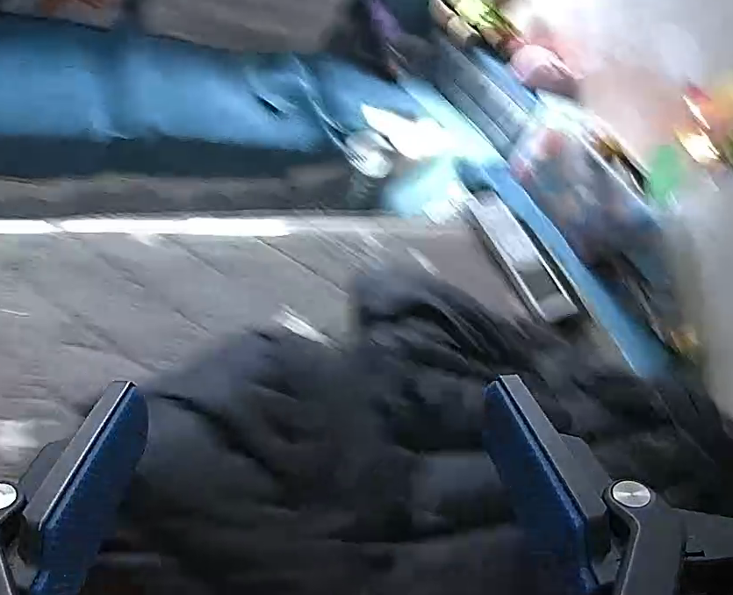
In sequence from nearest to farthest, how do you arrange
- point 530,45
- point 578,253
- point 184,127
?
point 184,127, point 578,253, point 530,45

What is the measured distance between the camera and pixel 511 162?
1.659m

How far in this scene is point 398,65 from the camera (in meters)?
1.736

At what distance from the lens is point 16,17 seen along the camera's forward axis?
1031 millimetres

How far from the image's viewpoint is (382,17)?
1.666m

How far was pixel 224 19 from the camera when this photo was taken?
133.9 centimetres

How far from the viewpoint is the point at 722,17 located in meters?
1.242

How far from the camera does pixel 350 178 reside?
1342 mm

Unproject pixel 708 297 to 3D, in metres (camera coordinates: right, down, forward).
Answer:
(1.049, 0.029, 1.425)

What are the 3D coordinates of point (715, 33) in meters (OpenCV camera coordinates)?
(1.102, -0.764, 1.273)

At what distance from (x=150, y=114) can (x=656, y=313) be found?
1.427 meters

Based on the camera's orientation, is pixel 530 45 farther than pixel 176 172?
Yes

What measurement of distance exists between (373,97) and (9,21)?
3.557 feet

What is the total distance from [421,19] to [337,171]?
3.056ft

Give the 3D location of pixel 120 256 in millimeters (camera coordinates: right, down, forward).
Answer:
(-208, -32, 428)

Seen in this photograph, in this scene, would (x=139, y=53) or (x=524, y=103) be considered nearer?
(x=139, y=53)

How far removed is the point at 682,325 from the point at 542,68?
97.1cm

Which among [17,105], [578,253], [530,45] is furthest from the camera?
[530,45]

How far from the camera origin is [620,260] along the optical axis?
4.850 ft

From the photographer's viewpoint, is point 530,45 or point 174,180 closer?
point 174,180

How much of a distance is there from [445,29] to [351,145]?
85.0 cm

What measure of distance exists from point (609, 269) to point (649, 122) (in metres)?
0.519

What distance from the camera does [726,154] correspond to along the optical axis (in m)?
1.117
